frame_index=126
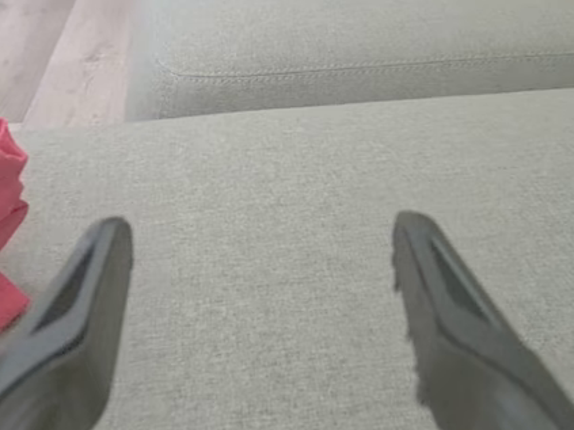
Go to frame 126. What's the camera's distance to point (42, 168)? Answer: It's roughly 396mm from the lens.
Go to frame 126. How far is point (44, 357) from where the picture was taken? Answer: 77mm or so.
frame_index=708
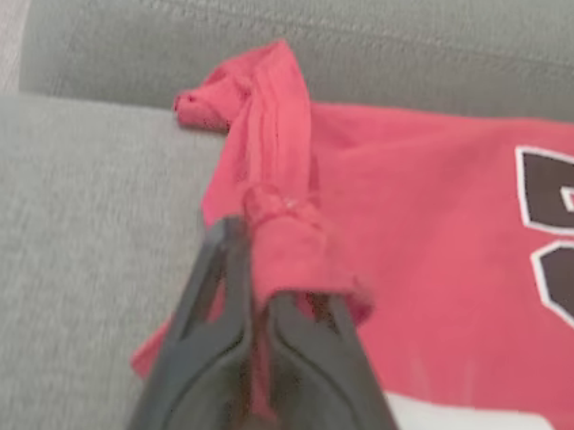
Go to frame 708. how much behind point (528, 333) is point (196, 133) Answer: The gap is 52mm.
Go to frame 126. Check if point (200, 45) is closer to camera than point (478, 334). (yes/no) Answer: No
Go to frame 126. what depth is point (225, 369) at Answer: Roughly 257mm.
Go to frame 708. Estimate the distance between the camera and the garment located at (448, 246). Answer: The camera is 221mm from the garment located at (448, 246).
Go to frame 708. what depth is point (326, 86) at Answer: 389mm.
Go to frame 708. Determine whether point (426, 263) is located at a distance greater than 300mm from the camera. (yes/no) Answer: No
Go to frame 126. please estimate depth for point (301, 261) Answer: Roughly 307mm.
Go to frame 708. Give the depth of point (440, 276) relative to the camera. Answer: Roughly 210mm from the viewpoint.
